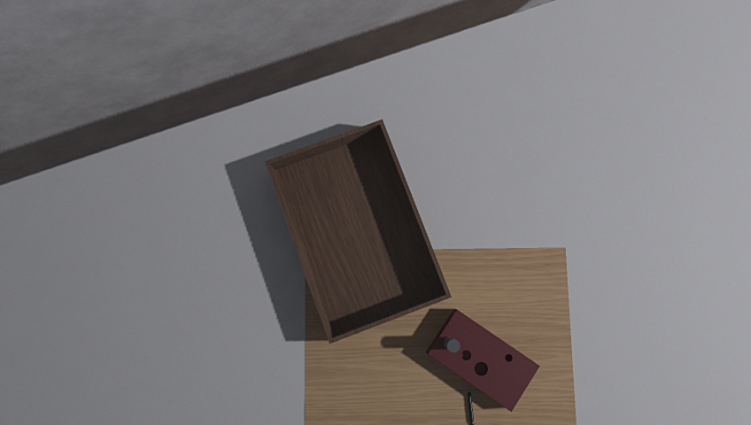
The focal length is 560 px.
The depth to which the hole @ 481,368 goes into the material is 1.1 cm.
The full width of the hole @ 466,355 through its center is 1.1 cm.
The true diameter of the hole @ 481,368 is 1.5 cm.
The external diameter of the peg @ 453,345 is 1.4 cm.
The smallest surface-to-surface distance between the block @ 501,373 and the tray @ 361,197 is 1.6 cm.
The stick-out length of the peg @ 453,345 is 3.0 cm.
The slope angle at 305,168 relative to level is 0 degrees.
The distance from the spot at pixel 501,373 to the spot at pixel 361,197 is 25.4 cm.
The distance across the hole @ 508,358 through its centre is 0.8 cm.
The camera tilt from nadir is 8 degrees.
